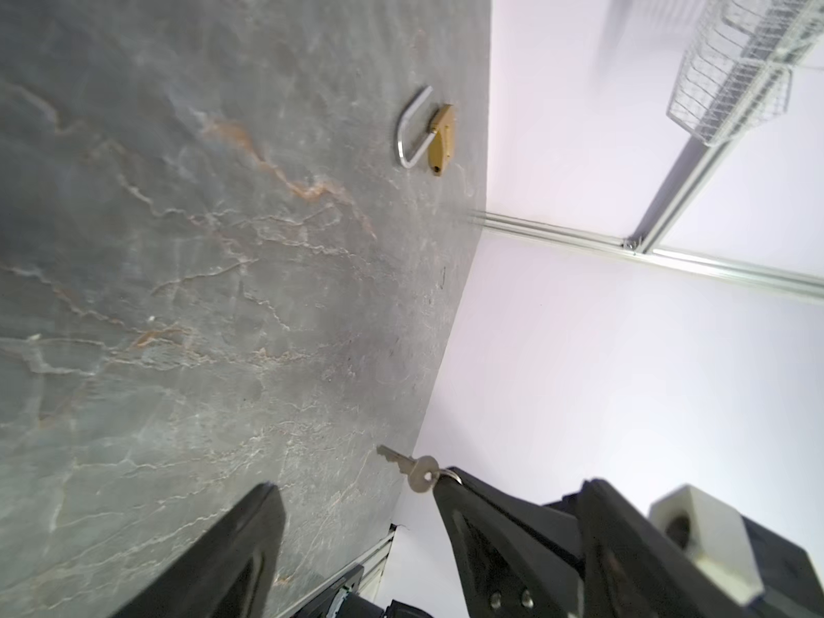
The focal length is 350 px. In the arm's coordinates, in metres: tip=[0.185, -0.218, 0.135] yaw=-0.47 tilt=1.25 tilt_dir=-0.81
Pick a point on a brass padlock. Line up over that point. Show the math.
Brass padlock: at (441, 142)
Going straight down, the gripper lands at: (92, 372)
Error right in the image ≈ 0.339 m
Error up in the image ≈ -0.049 m (measured parallel to the ground, though from here the point appears above the landing spot)
Image right, in the arm's axes = (cos(yaw), sin(yaw)) = (cos(-0.47), sin(-0.47)) = (0.892, -0.453)
Image up, in the arm's axes = (-sin(yaw), cos(yaw)) = (0.453, 0.892)
Move = error right × image right + error up × image up = 0.339 × (0.892, -0.453) + (-0.049) × (0.453, 0.892) = (0.280, -0.197) m
Goal = tip + move = (0.185, -0.218) + (0.280, -0.197) = (0.465, -0.415) m
Distance to move = √(0.280² + (-0.197)²) = 0.342 m
Already lined up (within 0.02 m)? 0.342 ≥ 0.02, so no
